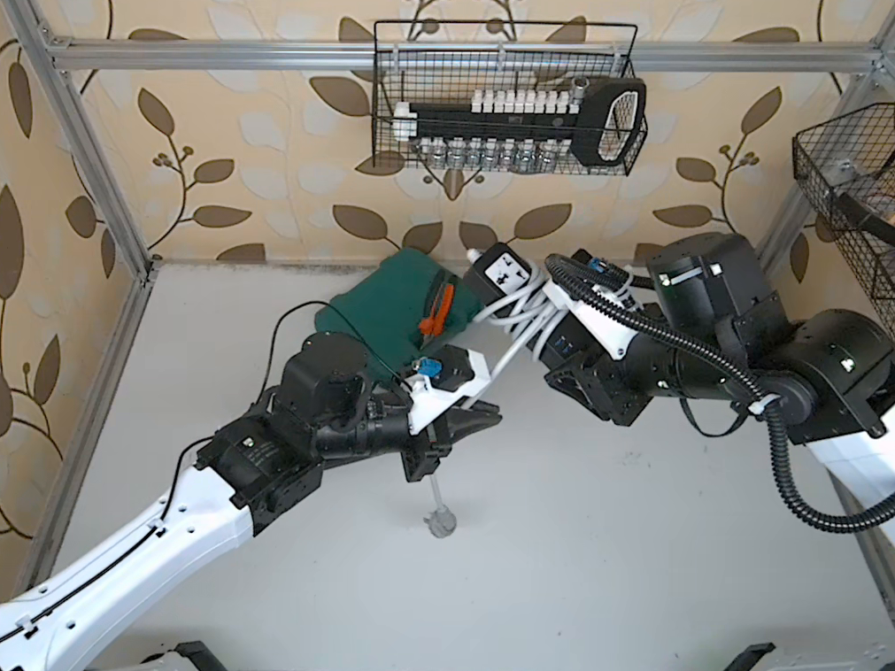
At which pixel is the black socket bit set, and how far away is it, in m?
(597, 122), 0.855 m
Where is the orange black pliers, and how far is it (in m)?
(431, 328), 1.069 m
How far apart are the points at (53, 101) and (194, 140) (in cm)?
20.6
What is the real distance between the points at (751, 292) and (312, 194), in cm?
82.8
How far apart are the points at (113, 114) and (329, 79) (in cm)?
35.5
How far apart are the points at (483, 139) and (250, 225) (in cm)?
51.6
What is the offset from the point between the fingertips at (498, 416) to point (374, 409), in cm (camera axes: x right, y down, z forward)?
-12.2, -1.5, -6.6
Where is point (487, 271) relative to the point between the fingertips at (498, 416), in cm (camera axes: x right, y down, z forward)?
-1.6, -14.3, -3.4
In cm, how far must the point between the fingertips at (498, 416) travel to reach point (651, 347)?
18.4
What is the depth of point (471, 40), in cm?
93.3
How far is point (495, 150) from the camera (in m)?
0.893
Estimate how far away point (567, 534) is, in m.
0.907
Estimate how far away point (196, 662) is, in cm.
66.5
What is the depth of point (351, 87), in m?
0.990
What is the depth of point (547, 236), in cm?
121.9
